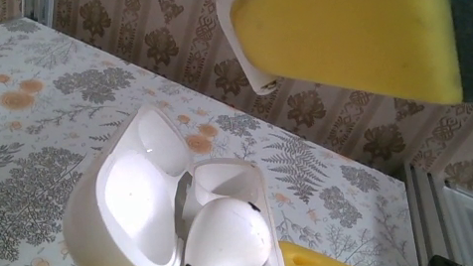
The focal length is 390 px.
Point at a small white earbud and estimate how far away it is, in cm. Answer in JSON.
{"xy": [229, 241], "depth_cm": 6.4}
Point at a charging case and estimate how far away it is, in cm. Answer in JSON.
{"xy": [123, 236], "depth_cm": 5.6}
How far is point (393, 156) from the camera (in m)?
0.65
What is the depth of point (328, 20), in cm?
6.2
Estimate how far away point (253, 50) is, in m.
0.08
